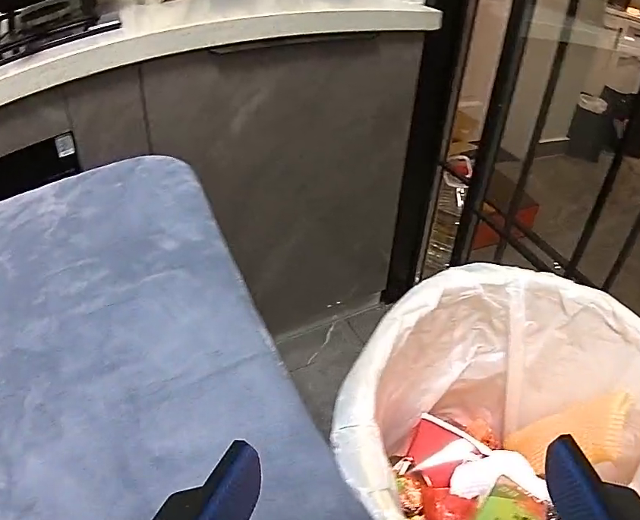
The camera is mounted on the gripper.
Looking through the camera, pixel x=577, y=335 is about 32 centimetres away.
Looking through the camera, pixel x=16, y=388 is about 23 centimetres away.
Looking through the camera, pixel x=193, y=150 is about 75 centimetres away.
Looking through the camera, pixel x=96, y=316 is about 27 centimetres away.
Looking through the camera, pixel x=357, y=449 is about 21 centimetres away.
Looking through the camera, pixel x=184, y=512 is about 8 centimetres away.
